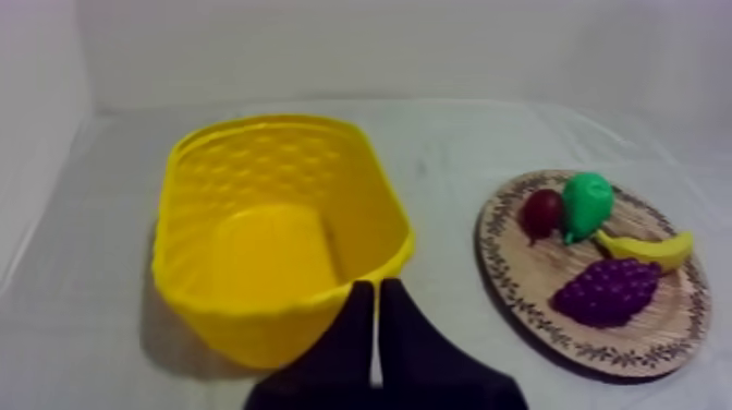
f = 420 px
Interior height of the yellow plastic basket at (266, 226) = 11 centimetres
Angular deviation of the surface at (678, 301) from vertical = 77 deg
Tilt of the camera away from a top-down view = 48 deg
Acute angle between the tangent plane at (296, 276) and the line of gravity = 90 deg
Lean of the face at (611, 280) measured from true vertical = 74 deg
